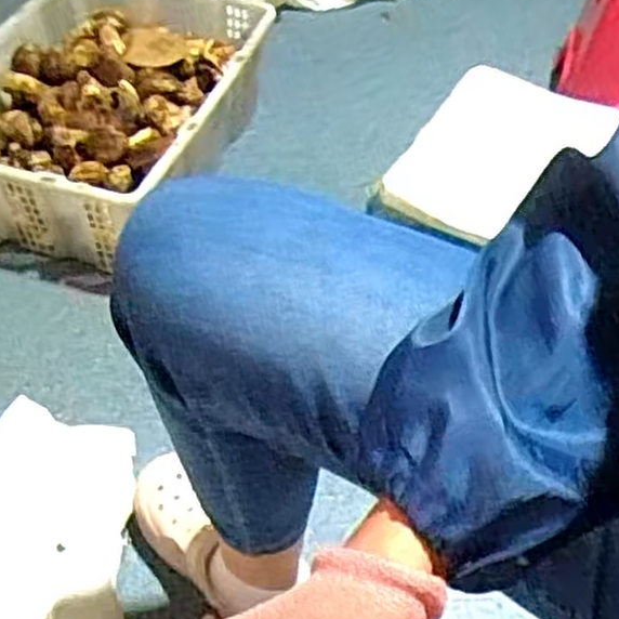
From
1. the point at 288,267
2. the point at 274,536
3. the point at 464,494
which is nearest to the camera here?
the point at 464,494

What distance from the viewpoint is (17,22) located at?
3.659 feet

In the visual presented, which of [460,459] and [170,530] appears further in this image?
[170,530]

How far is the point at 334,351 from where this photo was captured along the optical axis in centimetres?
39.3

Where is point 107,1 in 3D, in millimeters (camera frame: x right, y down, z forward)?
(-295, -450, 1223)

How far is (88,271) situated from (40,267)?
2.36 inches

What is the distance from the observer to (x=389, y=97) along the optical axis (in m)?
1.324

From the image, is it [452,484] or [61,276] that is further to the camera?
[61,276]

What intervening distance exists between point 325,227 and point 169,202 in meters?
0.080

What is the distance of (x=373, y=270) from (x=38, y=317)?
0.707 m

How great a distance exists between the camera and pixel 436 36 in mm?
1417

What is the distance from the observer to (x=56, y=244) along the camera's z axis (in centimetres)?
105.5

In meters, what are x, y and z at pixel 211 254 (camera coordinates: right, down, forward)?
(-0.047, -0.026, 0.398)

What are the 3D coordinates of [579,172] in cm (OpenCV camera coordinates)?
(11.1, -5.6, 35.2)

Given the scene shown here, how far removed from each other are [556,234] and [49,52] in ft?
3.166

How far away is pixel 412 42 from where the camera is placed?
140.2 cm

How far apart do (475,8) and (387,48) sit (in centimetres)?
21.6

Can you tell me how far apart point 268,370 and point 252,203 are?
8.3cm

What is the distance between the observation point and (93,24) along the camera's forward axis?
1.225 meters

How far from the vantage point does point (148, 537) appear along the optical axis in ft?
2.612

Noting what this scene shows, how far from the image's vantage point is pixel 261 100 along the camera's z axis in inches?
50.73

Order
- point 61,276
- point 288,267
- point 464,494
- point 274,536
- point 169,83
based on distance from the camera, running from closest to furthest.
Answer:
point 464,494
point 288,267
point 274,536
point 61,276
point 169,83

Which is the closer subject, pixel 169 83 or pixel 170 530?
pixel 170 530
